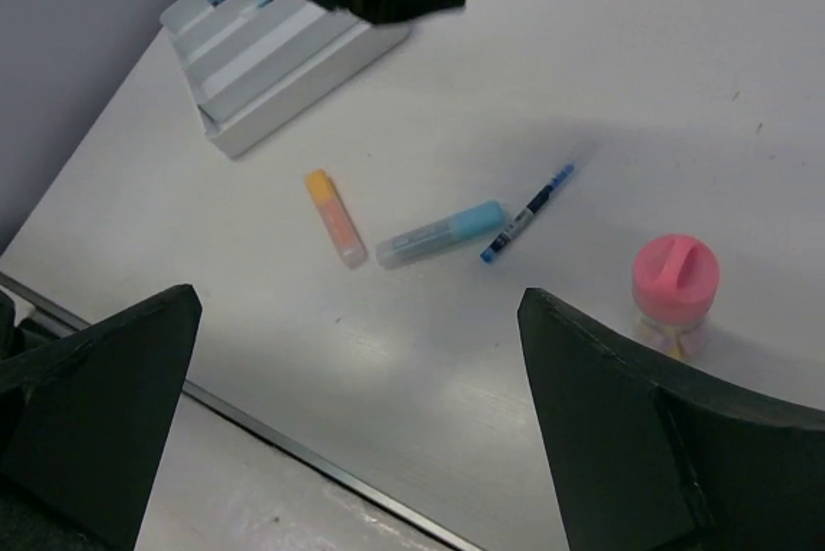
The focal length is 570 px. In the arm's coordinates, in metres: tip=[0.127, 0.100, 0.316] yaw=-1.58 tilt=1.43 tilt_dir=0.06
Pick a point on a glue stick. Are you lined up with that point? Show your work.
Glue stick: pixel (676, 289)
Going straight down, the gripper lands at: (551, 465)
Gap right in the picture ≈ 0.092 m
Gap up in the picture ≈ 0.061 m
Picture right, in the arm's axes = (cos(yaw), sin(yaw)) = (cos(-1.58), sin(-1.58)) = (-0.009, -1.000)
Picture up, in the arm's axes = (-sin(yaw), cos(yaw)) = (1.000, -0.009)
Move = gap right × picture right + gap up × picture up = 0.092 × (-0.009, -1.000) + 0.061 × (1.000, -0.009) = (0.060, -0.093) m
Goal = tip + move = (0.127, 0.100) + (0.060, -0.093) = (0.187, 0.007) m
Length of the move = √(0.060² + (-0.093)²) = 0.111 m
Lined up (within 0.02 m)? 0.111 ≥ 0.02, so no
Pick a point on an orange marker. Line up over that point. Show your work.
Orange marker: pixel (334, 215)
Going straight down, the gripper lands at: (551, 465)
Gap right in the picture ≈ -0.172 m
Gap up in the picture ≈ 0.236 m
Picture right, in the arm's axes = (cos(yaw), sin(yaw)) = (cos(-1.58), sin(-1.58)) = (-0.009, -1.000)
Picture up, in the arm's axes = (-sin(yaw), cos(yaw)) = (1.000, -0.009)
Move = gap right × picture right + gap up × picture up = -0.172 × (-0.009, -1.000) + 0.236 × (1.000, -0.009) = (0.238, 0.170) m
Goal = tip + move = (0.127, 0.100) + (0.238, 0.170) = (0.365, 0.270) m
Length of the move = √(0.238² + 0.170²) = 0.292 m
Lined up already (within 0.02 m)? 0.292 ≥ 0.02, so no
